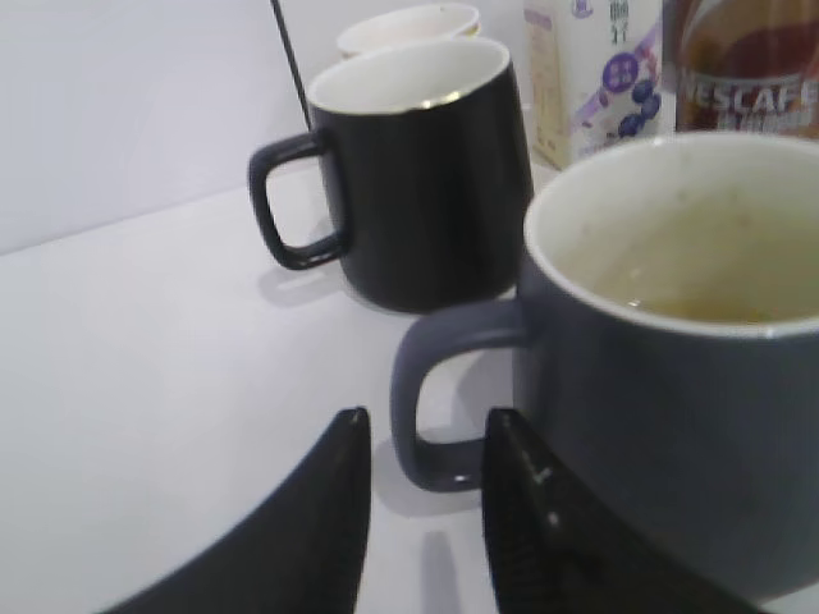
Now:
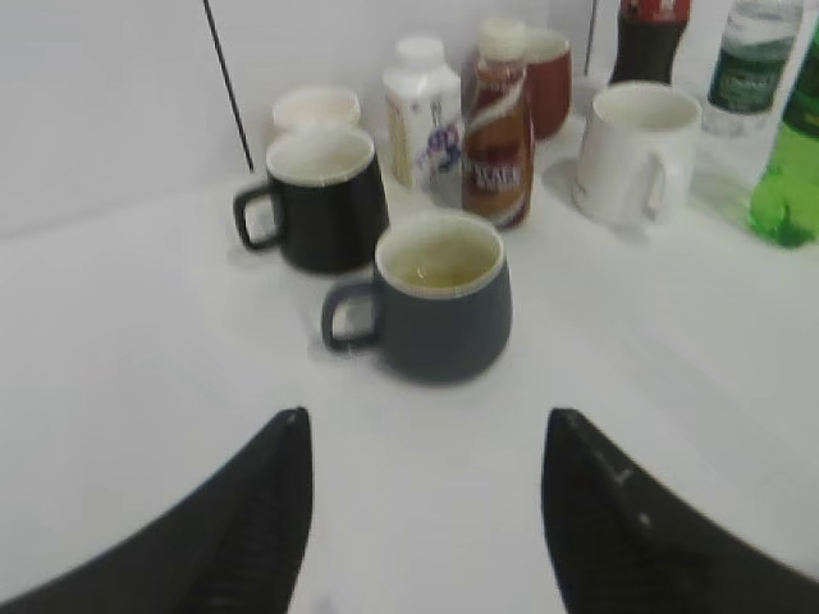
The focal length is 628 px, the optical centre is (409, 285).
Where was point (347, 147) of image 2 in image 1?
[459, 75]
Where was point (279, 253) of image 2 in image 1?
[340, 275]
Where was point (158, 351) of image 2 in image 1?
[97, 449]
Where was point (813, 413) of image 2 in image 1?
out of view
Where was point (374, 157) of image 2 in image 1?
[509, 70]
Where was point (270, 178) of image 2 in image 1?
[313, 121]
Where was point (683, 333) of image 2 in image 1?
out of view
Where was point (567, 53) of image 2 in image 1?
out of view
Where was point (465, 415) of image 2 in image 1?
out of view
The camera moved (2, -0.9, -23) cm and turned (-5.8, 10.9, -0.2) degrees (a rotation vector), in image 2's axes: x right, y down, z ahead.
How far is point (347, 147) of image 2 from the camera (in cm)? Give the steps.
Match in image 1: (459, 75)
Lens distortion: small
Corrected for the turn = (459, 75) rotated by (5.8, -10.9, 0.2) degrees = (340, 1)
Disparity in y = 1 − 147 = -146 px
Pixels from centre = 1 − 285 = -284 px
Depth = (focal length × move down − pixels from centre × move ahead) / disparity = (628 × (-0.9) − (-284) × (-23)) / (-146) = (-565.2 − 6532) / (-146) = -7097.2 / (-146) = 48.6 cm
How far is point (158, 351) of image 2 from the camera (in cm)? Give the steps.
Match in image 1: (97, 449)
Lens distortion: small
Corrected for the turn = (97, 449) rotated by (5.8, -10.9, 0.2) degrees = (-61, 397)
Disparity in x = -61 − 158 = -219 px
Pixels from centre = -61 − 409 = -470 px
Depth = (focal length × move right − pixels from centre × move ahead) / disparity = (628 × 2 − (-470) × (-23)) / (-219) = (1256 − 10810) / (-219) = -9554 / (-219) = 43.6 cm
